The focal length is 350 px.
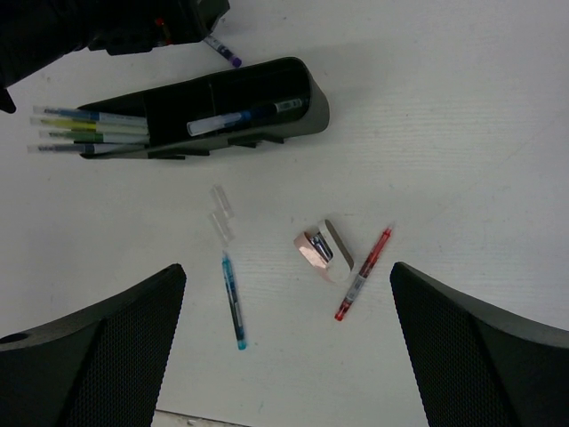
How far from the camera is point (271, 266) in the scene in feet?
1.330

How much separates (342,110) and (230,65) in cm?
13.6

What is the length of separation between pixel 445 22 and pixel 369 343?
1.090 ft

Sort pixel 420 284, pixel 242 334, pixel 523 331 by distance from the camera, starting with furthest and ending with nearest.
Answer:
pixel 242 334, pixel 420 284, pixel 523 331

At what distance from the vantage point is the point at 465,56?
0.322 meters

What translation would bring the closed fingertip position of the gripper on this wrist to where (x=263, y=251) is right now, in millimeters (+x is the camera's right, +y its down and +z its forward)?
(-31, 20, 256)

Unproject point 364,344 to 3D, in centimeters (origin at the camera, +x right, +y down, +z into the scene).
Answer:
(8.2, 14.0, 38.8)

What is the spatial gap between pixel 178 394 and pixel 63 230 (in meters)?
0.278

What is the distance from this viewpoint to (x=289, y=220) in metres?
0.392

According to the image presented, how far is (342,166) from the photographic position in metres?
0.367

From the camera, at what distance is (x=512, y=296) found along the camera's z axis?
0.339 meters

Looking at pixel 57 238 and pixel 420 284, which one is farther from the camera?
pixel 57 238

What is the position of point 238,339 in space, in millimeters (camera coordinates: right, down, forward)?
(-64, 147, 426)

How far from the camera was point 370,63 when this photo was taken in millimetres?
345

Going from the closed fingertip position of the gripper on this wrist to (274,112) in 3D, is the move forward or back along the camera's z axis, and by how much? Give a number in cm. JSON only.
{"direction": "forward", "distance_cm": 16.8}

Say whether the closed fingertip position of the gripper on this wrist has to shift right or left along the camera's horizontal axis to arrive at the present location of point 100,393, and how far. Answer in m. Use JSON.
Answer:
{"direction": "left", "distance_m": 0.044}

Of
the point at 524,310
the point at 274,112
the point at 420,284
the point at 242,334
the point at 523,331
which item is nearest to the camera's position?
the point at 523,331

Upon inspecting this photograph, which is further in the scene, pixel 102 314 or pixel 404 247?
pixel 404 247

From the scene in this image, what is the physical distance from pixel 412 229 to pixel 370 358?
151mm

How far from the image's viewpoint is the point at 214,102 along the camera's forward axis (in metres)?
0.296

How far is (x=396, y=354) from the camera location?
379 millimetres

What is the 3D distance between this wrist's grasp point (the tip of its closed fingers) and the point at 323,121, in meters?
0.221

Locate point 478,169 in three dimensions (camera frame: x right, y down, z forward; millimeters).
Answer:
(179, -47, 332)

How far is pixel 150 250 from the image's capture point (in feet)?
1.477

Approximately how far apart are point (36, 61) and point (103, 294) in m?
0.353

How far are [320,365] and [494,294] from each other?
20.3cm
